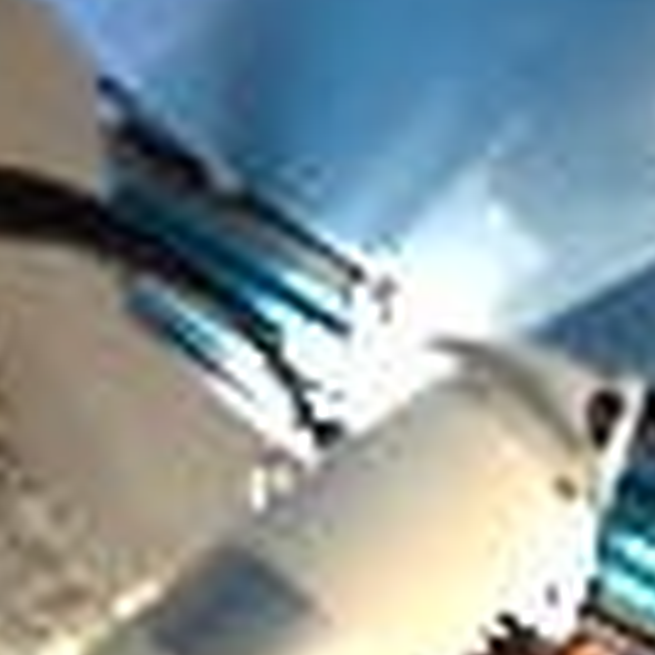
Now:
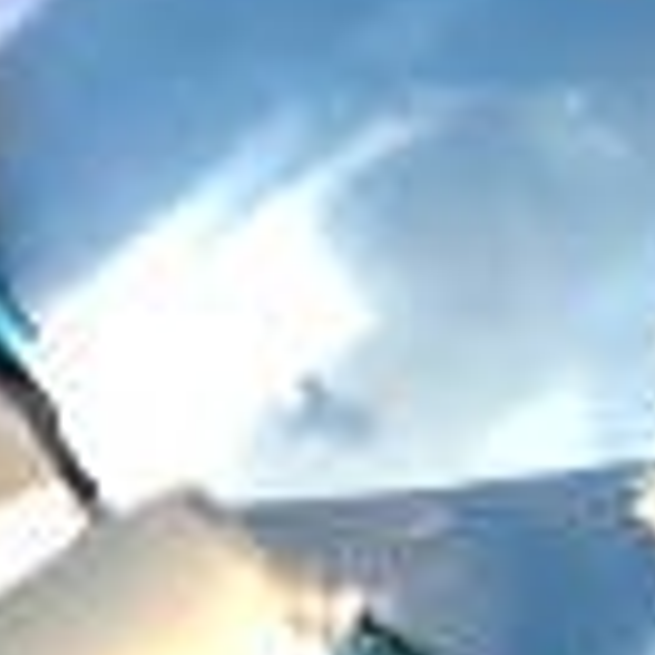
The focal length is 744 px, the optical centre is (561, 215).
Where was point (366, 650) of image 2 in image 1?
[624, 517]
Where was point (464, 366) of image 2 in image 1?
out of view
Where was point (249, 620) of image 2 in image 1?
[526, 482]
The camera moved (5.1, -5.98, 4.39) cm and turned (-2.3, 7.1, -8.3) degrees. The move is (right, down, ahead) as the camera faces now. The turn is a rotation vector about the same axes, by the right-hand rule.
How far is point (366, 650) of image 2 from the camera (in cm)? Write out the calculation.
In image 1: (624, 517)
Lens distortion: too large to triangulate
Depth by eye ≈ 27.3 cm
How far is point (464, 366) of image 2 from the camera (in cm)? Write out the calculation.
In image 1: out of view, so can't triangulate
Depth by eye ≈ 12.6 cm
